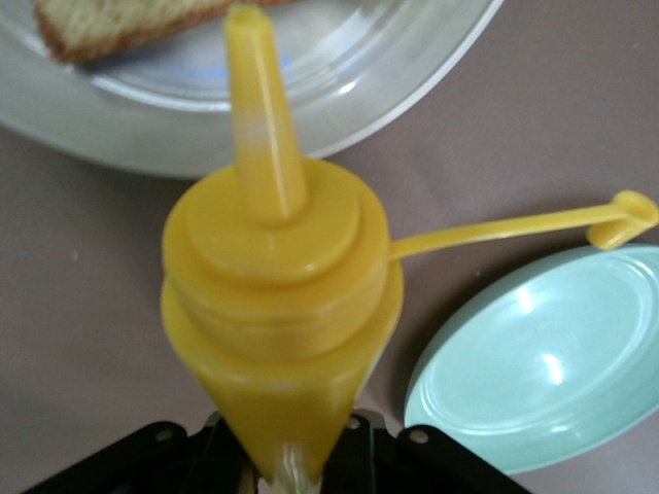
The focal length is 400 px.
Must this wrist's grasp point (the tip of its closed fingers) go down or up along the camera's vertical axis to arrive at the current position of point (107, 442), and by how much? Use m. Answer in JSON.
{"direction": "down", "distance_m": 0.057}

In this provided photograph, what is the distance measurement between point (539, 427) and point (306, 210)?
0.982 ft

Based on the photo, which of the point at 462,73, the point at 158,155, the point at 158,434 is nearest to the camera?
the point at 158,434

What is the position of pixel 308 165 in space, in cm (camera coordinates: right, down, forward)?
(-0.7, -2.3, 11.1)

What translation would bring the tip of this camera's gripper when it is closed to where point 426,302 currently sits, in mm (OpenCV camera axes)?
(63, -31, 55)

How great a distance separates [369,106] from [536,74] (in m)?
0.081

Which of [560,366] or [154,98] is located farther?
[560,366]

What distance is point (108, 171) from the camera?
15.4 cm

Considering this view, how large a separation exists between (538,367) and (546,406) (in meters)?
0.048

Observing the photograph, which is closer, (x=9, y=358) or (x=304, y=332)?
(x=304, y=332)

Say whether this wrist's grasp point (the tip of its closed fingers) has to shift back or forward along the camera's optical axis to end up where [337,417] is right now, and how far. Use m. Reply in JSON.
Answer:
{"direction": "back", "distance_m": 0.049}

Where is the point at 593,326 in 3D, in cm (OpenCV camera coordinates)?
(16.7, 5.0, 25.2)

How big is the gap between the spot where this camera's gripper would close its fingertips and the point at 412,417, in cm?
10.8

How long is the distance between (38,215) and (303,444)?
13.9cm

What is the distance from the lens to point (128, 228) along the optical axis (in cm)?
16.8

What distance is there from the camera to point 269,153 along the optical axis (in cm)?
8.6

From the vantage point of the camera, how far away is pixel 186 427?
0.802ft

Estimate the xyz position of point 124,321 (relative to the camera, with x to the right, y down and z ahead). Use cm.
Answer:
(-10.2, 3.6, 19.3)

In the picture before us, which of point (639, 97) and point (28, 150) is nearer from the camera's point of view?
point (28, 150)

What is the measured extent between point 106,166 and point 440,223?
14.8cm

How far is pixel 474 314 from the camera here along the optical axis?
200 mm

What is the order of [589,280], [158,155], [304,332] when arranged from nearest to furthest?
[304,332] → [158,155] → [589,280]

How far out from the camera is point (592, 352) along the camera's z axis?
0.267 m

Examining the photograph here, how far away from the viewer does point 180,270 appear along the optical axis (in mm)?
85

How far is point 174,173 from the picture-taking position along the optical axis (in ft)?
0.435

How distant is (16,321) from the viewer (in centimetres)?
18.3

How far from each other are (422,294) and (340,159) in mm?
90
